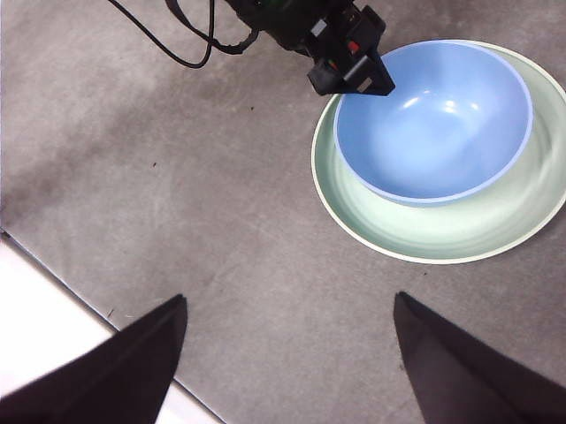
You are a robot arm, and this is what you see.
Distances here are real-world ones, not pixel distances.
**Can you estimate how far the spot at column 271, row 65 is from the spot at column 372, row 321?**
Somewhere around 28.6 centimeters.

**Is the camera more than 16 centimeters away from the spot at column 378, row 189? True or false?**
True

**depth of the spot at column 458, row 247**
Close to 30.1 centimeters.

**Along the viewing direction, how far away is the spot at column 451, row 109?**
About 35.2 centimeters from the camera.

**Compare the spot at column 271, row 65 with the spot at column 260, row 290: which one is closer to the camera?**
Should be the spot at column 260, row 290.

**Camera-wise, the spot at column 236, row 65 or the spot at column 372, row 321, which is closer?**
The spot at column 372, row 321 is closer to the camera.

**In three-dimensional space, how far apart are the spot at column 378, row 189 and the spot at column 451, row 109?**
Roughly 12.4 centimeters in a straight line.

